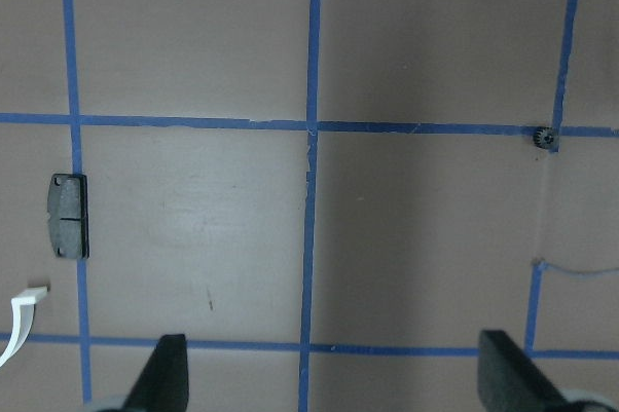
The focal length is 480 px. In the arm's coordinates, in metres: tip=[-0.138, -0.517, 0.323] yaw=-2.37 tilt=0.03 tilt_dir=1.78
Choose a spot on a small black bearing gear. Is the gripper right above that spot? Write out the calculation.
Small black bearing gear: pixel (547, 138)
Going straight down, the gripper lands at: (312, 182)
Gap right in the picture ≈ 0.231 m
Gap up in the picture ≈ 0.040 m
Picture right, in the arm's axes = (cos(yaw), sin(yaw)) = (cos(-2.37), sin(-2.37)) = (-0.717, -0.697)
Picture up, in the arm's axes = (-sin(yaw), cos(yaw)) = (0.697, -0.717)
Move = gap right × picture right + gap up × picture up = 0.231 × (-0.717, -0.697) + 0.040 × (0.697, -0.717) = (-0.138, -0.190) m
Goal = tip + move = (-0.138, -0.517) + (-0.138, -0.190) = (-0.276, -0.707) m
Length of the move = √((-0.138)² + (-0.190)²) = 0.235 m
Lined up (within 0.02 m)? 0.235 ≥ 0.02, so no
